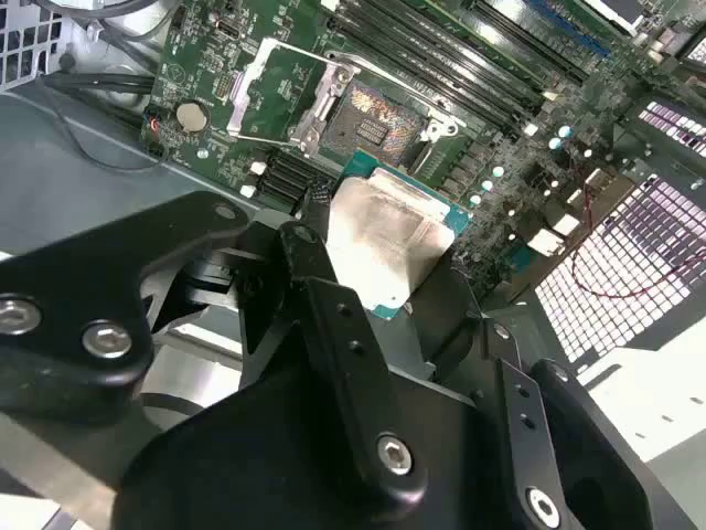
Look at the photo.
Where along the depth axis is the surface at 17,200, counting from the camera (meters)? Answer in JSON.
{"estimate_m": 0.225}
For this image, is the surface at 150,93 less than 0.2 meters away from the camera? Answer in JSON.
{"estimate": false}
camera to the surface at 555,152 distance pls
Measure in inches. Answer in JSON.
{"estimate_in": 12.1}
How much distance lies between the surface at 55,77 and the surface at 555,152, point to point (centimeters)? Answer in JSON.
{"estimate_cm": 34.4}
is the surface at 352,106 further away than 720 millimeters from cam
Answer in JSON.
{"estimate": false}
